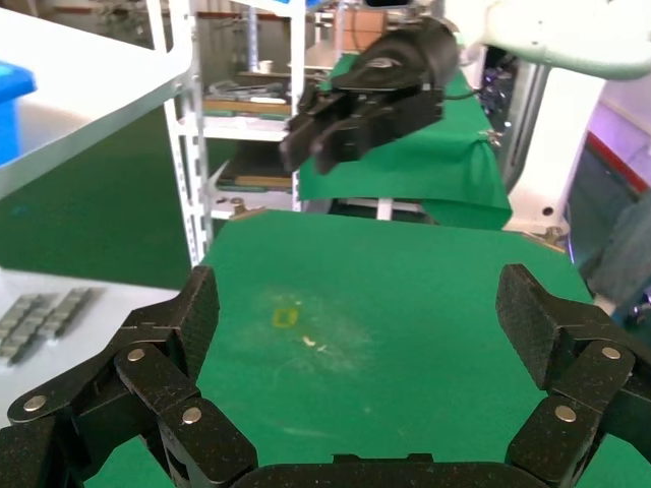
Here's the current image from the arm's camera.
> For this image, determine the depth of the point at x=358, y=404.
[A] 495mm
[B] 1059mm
[A] 495mm
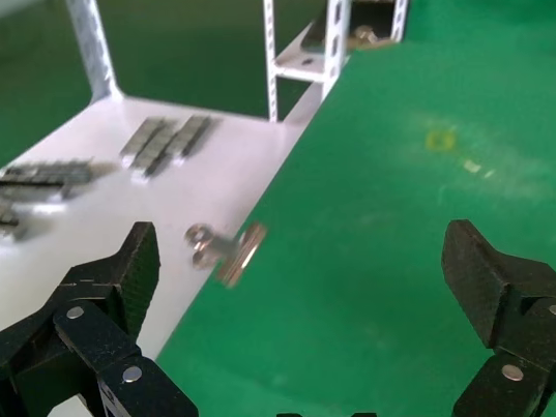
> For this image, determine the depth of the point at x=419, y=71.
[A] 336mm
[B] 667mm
[B] 667mm
